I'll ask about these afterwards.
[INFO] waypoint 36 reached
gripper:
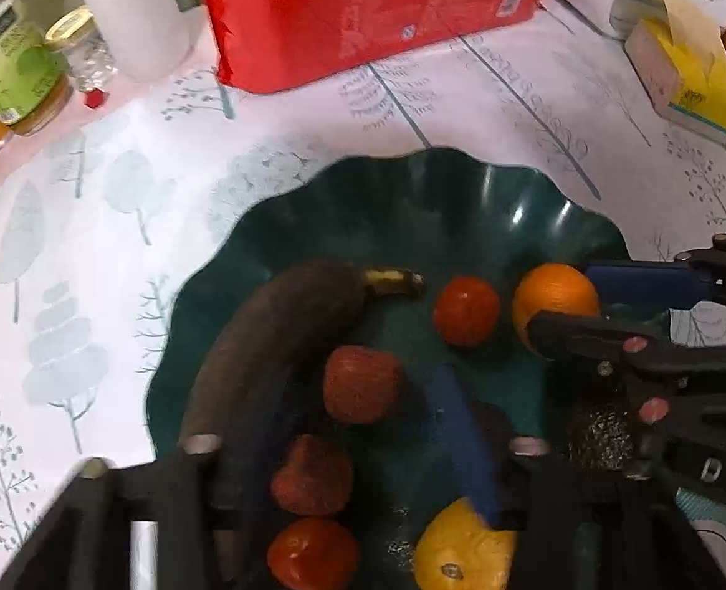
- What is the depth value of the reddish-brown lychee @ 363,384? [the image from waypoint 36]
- Roughly 129 mm
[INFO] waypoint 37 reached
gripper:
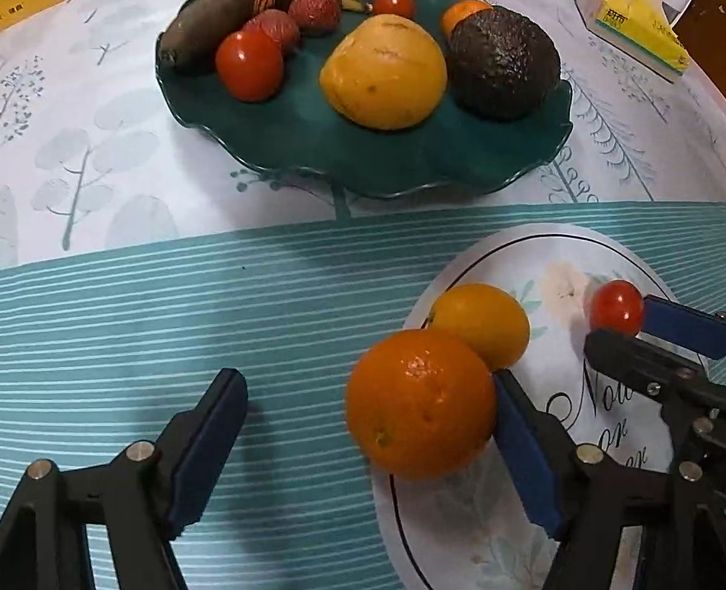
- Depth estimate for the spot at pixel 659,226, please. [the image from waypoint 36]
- Roughly 192 mm
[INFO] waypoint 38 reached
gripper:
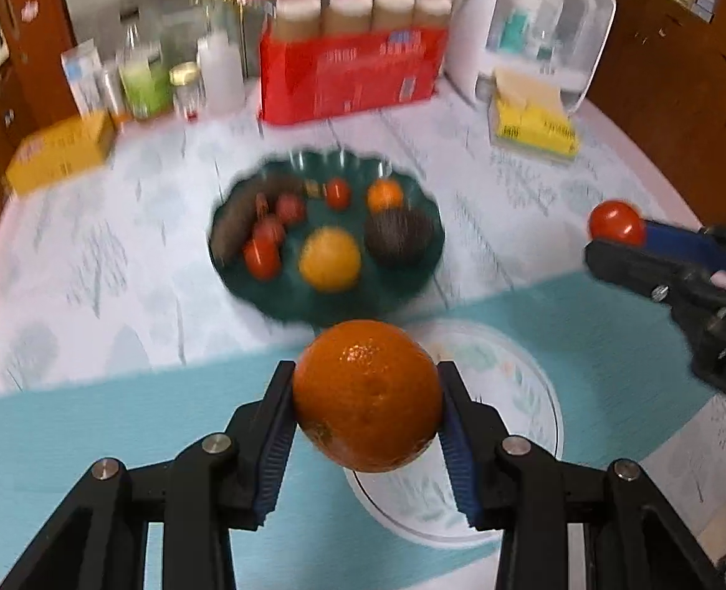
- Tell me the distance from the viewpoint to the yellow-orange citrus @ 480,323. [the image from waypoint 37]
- Roughly 117 mm
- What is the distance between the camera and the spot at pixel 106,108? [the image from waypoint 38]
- Roughly 465 mm
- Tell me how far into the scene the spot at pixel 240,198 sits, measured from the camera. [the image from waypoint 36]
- Roughly 193 mm
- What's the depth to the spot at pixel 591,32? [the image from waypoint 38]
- Roughly 447 mm
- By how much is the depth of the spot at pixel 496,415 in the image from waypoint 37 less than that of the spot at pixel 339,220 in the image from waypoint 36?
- 66 mm
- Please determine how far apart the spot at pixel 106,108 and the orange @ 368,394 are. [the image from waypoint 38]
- Roughly 645 mm
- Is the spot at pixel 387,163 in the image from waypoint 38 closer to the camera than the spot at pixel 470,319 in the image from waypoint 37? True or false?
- False
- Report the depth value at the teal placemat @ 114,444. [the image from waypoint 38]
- Roughly 268 mm
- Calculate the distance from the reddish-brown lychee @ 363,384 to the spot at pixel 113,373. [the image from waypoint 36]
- Roughly 130 mm
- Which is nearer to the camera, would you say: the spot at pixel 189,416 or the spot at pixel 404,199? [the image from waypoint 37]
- The spot at pixel 189,416
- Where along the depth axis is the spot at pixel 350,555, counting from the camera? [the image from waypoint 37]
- Roughly 110 mm
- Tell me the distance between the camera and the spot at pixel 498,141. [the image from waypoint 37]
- Roughly 175 mm
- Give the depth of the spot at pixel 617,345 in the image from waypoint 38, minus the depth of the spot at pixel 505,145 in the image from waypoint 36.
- 149 mm
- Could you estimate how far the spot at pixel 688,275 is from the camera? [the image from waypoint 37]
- Roughly 180 mm
